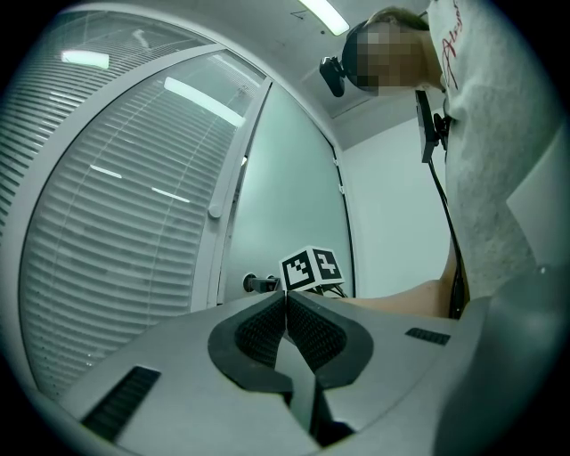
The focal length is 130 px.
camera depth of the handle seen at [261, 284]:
0.27 meters
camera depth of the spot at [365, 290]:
0.87 meters
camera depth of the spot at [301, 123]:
0.82 meters
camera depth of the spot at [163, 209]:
0.23 meters
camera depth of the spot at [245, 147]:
0.41 meters
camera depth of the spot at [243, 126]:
0.42 meters
